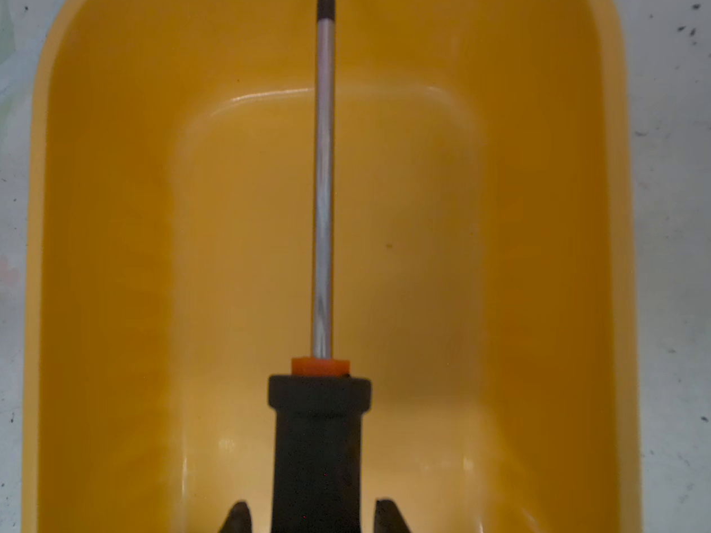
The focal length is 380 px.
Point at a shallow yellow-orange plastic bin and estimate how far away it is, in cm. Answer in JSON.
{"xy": [484, 242], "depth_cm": 15.6}
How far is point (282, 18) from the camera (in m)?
0.139
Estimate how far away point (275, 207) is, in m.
0.168
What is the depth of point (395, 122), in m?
0.166
